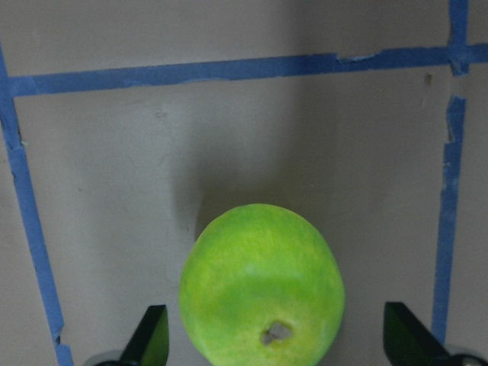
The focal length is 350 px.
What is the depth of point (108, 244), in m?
0.208
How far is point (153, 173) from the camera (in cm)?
19.7
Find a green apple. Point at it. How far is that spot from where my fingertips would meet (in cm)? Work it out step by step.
Where the fingertips would meet: pixel (273, 311), depth ≈ 16.0 cm
Green apple: pixel (261, 287), depth ≈ 14.4 cm
Ahead = object depth − fingertip depth = 14.4 − 16.0 = -1.6 cm
Right of the fingertips ≈ -0.6 cm
Down from the fingertips ≈ -1.5 cm
Total distance = √(ahead² + right² + down²) = √((-1.6)² + (-0.6)² + (-1.5)²) = 2.3 cm
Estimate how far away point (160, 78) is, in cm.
18.4
